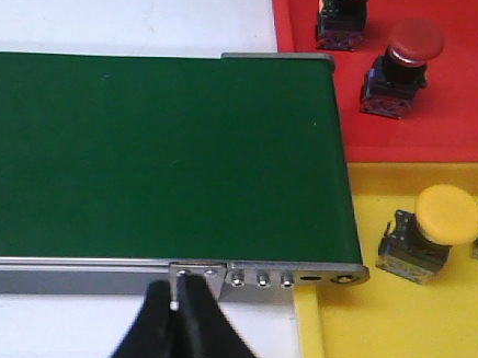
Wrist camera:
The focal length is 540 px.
the yellow button @ (447, 214) left or right of hand - Right
lens-to-yellow button @ (447, 214) distance - 0.309 metres
